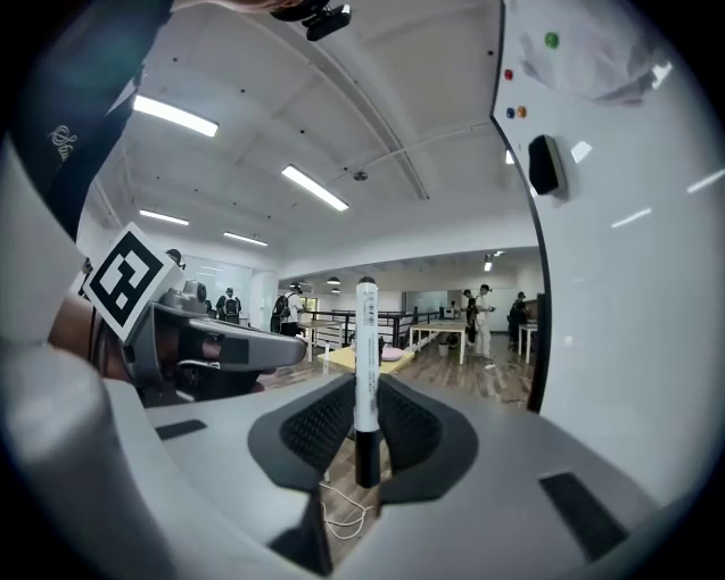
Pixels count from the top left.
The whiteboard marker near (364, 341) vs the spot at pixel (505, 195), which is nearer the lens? whiteboard marker near (364, 341)
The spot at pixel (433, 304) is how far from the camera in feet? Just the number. 15.1
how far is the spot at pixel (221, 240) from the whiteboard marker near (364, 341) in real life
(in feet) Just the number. 20.2
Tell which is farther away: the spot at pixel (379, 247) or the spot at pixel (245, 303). spot at pixel (245, 303)
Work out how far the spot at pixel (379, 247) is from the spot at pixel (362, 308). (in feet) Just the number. 12.1
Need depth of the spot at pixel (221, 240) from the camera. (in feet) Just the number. 14.1
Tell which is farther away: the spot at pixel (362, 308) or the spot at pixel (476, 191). spot at pixel (476, 191)
